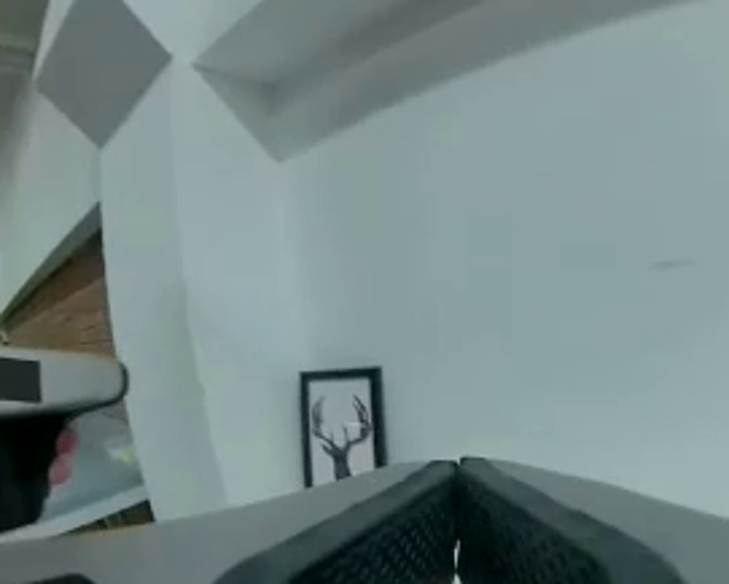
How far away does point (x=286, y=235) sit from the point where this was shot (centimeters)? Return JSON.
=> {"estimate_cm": 71.3}
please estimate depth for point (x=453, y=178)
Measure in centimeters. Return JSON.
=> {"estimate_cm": 50.1}
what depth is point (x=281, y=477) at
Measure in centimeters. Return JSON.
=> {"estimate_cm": 63.9}
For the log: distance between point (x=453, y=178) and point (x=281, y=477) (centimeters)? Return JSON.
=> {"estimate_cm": 52.6}
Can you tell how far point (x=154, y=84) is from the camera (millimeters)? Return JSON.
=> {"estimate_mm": 642}
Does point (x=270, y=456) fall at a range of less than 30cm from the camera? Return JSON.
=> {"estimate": false}
